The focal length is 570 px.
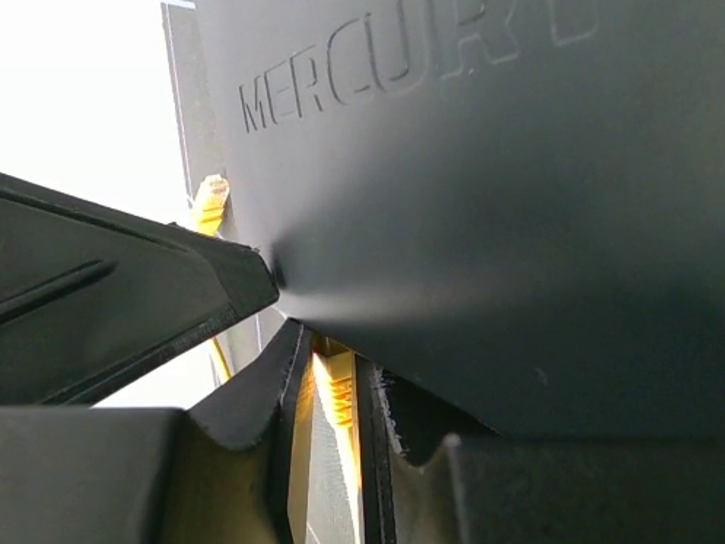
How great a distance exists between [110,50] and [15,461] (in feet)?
1.175

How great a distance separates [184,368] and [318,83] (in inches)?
15.42

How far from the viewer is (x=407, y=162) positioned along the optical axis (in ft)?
0.272

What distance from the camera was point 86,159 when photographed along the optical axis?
1.163 feet

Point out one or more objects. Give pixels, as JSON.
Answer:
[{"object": "yellow plug", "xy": [339, 398]}, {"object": "switch", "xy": [533, 129]}]

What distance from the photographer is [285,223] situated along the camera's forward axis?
129mm

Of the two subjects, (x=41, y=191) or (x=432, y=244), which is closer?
(x=432, y=244)

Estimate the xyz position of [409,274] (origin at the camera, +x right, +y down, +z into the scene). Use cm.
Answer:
(0.7, 0.0, 9.0)

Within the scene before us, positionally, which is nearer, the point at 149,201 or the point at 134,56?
the point at 134,56

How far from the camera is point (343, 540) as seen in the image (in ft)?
0.736

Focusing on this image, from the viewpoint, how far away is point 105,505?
31 millimetres

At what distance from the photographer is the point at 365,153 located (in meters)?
0.092

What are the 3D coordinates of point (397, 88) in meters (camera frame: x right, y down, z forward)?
(0.005, -0.026, 0.080)

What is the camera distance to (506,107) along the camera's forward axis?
0.062m

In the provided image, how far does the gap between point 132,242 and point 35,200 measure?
20 mm

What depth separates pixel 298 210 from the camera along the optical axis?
0.122 m

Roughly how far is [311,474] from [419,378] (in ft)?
0.542

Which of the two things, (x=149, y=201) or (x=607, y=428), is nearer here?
(x=607, y=428)
